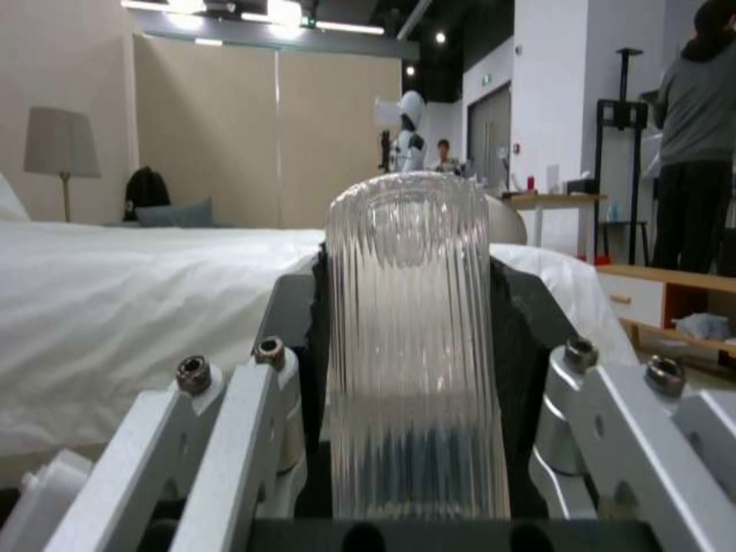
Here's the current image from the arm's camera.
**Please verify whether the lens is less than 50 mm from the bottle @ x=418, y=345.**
Nope.

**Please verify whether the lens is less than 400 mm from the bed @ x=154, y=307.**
Nope.

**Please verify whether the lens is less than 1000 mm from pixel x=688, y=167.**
Nope.

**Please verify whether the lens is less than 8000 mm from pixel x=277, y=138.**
Yep.

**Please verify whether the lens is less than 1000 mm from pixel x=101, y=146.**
Nope.

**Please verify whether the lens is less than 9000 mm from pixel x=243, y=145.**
Yep.

